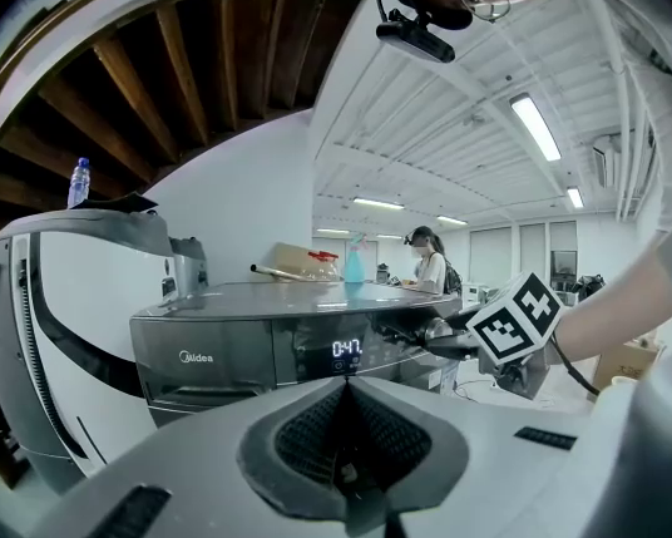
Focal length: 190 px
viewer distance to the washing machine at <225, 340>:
207 millimetres
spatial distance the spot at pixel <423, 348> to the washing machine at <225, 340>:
314 millimetres
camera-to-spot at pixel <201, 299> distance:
321 millimetres
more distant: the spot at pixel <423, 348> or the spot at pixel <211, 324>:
The spot at pixel <423, 348>
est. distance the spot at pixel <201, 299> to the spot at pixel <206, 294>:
87 millimetres
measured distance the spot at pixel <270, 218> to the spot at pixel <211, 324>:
1602 millimetres
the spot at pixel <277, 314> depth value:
230 millimetres
